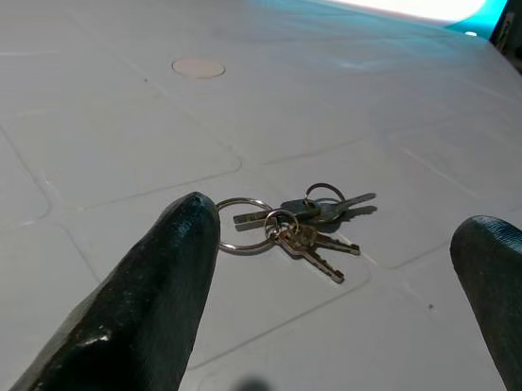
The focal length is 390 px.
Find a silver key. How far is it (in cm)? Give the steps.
Position in the image: (287, 239)
Endpoints: (279, 232), (338, 284)
Span in the image = sqrt((338 - 279)^2 + (284 - 232)^2) = 79 px
Physical span: about 3.8 cm
Depth = focal length * physical span / span in the image = 390 * 3.8 / 79 = 18.8 cm
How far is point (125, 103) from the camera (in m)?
0.273
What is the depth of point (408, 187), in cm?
24.2
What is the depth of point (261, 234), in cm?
18.8
